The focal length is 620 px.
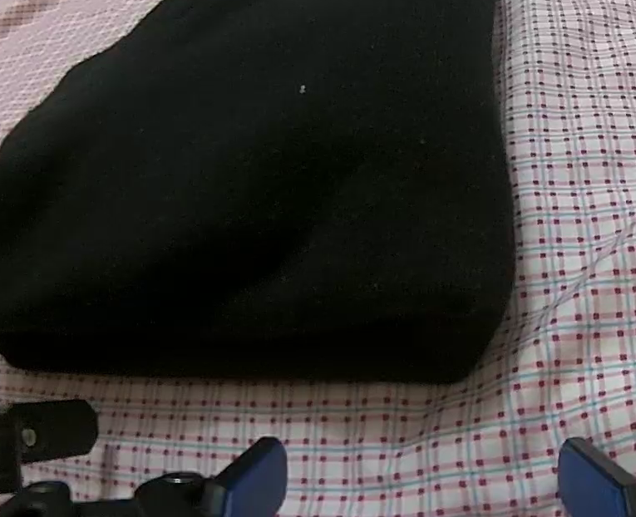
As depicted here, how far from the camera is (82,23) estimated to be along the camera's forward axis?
44.1 centimetres

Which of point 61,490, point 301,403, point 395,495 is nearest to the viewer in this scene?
point 61,490

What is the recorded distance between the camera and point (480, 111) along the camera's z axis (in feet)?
0.61

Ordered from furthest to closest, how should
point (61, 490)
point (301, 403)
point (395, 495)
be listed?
1. point (301, 403)
2. point (395, 495)
3. point (61, 490)

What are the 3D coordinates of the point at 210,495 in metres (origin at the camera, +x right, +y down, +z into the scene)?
(-0.018, 0.037, 0.093)

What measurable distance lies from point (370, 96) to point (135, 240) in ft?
0.26

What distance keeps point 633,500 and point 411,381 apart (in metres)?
0.08

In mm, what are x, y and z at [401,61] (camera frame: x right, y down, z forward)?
(25, -63, 190)

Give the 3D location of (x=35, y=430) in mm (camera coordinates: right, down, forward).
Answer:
(-85, 48, 164)

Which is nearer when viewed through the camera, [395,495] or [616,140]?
[395,495]

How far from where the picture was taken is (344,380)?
17.1cm

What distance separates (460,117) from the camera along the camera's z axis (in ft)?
0.59

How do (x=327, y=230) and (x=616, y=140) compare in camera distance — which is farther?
(x=616, y=140)

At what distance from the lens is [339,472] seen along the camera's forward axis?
6.17 inches

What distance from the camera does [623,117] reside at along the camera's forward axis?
0.21 m

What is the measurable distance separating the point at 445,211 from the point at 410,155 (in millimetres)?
19

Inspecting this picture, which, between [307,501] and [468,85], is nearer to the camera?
[307,501]

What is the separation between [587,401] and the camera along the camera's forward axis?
0.14 meters

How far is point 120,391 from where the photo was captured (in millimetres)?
202

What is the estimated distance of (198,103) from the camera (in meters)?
0.20

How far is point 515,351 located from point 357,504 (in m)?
0.06

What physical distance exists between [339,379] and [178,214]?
64 mm

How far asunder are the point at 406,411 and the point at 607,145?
0.402 feet
